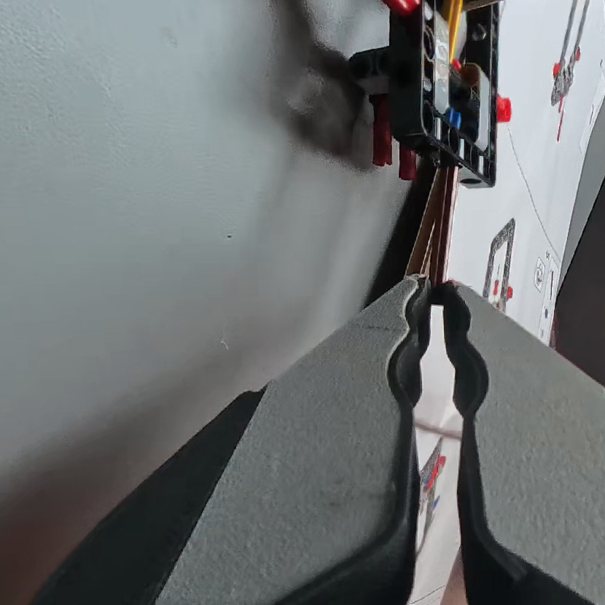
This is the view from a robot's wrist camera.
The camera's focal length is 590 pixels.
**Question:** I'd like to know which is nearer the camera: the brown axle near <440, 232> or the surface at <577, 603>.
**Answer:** Closer: the surface at <577, 603>

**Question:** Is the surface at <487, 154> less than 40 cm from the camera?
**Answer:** Yep.

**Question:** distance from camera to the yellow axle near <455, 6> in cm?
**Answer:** Close to 14.7 cm.

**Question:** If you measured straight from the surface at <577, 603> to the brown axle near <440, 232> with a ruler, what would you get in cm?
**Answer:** About 10.5 cm apart.

